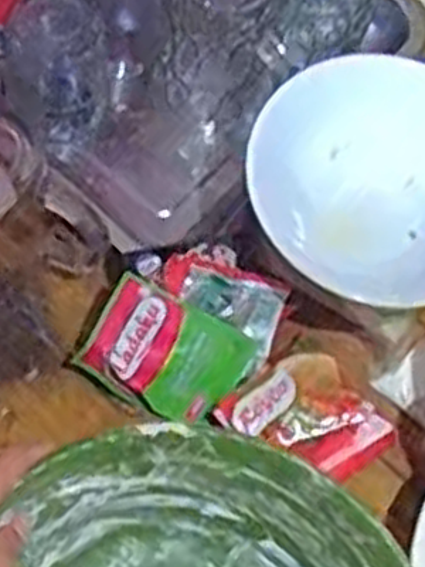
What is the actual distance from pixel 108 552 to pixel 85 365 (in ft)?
0.342

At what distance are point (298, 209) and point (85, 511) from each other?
8.04 inches

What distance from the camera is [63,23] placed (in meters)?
0.610

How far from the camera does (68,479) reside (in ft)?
1.593

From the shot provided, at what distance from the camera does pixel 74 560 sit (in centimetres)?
52.9

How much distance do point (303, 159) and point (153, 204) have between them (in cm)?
11.4

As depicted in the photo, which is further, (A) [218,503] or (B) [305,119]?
(B) [305,119]

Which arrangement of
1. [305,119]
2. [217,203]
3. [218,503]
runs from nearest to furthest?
[218,503], [305,119], [217,203]

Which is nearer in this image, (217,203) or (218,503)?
(218,503)

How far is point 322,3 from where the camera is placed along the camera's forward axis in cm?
59.6

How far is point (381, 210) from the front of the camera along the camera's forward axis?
1.971 feet

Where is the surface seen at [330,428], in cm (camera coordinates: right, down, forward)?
(6.7, 8.2, 57.5)

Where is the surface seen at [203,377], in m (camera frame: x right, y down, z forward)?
(-0.006, 0.055, 0.586)

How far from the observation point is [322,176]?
590mm

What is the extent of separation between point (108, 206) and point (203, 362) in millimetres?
131

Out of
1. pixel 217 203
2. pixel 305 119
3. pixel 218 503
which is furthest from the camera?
pixel 217 203

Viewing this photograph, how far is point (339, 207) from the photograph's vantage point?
0.584 m

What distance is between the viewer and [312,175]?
0.586 metres

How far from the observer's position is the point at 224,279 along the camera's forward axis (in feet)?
1.920

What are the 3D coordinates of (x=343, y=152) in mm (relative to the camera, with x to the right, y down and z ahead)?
(81, -82, 611)

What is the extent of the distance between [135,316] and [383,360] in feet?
0.537

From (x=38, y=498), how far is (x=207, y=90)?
292 mm
